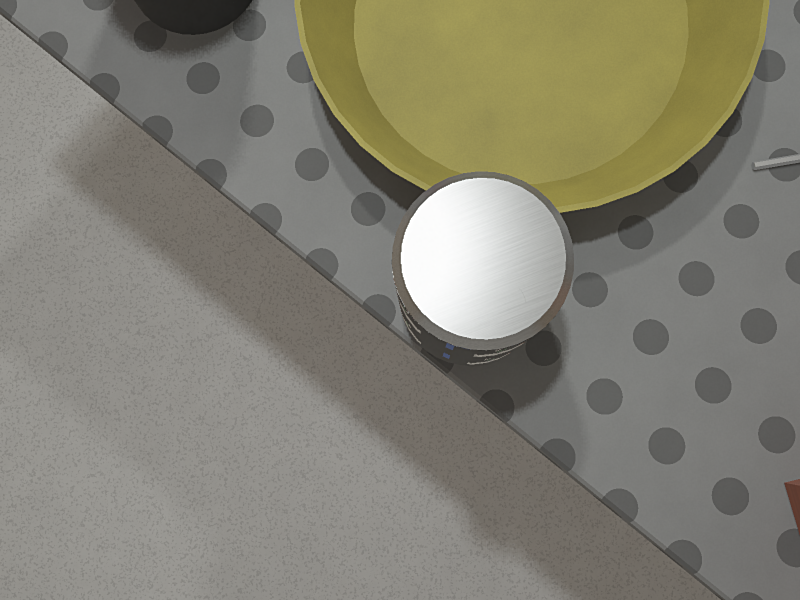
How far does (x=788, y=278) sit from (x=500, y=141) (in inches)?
6.68

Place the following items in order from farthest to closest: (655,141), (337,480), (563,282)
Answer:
(337,480) > (655,141) > (563,282)

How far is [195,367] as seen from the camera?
4.155 ft

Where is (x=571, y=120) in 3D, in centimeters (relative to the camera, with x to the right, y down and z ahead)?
(9.4, -9.8, 44.0)

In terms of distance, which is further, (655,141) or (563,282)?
(655,141)

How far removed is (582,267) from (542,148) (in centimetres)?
6.8

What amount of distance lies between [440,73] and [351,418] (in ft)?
2.839

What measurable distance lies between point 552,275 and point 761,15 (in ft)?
0.643

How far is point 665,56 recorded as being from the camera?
44.3cm

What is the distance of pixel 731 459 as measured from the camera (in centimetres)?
41.6

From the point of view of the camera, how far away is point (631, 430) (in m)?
0.419

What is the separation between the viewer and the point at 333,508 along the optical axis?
4.034 ft

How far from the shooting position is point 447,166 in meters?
0.438

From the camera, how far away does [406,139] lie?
0.441m

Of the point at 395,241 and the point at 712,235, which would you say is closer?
the point at 395,241

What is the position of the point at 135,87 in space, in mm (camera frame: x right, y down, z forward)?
(-149, -120, 454)

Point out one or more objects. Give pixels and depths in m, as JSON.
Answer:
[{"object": "can", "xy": [480, 266], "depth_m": 0.322}]

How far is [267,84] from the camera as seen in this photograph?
0.452 meters
